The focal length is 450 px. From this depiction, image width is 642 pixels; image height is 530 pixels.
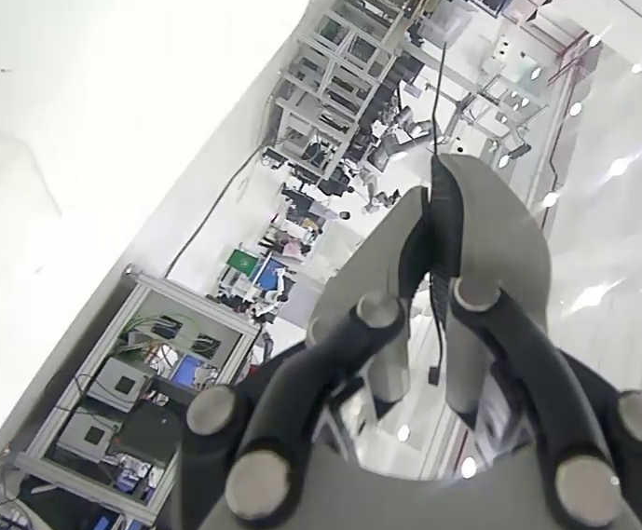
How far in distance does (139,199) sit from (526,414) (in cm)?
56.7

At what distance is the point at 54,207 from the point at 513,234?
15.97 inches

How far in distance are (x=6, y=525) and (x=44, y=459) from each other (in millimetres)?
520

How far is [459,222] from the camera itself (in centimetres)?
10.4

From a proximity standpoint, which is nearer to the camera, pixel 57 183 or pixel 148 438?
pixel 57 183

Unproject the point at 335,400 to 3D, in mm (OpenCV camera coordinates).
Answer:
(4, 23, 83)

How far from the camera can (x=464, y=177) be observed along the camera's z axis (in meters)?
0.11

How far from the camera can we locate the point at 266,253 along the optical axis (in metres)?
6.19

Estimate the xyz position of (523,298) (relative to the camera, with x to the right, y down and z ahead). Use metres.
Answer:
(0.043, 0.008, 0.089)

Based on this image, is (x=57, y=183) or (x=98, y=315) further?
(x=98, y=315)

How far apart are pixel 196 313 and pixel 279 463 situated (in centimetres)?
349.9

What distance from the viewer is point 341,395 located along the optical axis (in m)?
0.08

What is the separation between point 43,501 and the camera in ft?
10.79

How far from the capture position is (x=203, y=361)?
136.68 inches

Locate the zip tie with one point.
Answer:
(435, 125)

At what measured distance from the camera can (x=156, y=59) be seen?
15.43 inches

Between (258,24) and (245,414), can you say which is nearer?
(245,414)

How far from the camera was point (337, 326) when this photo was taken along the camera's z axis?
3.56 inches
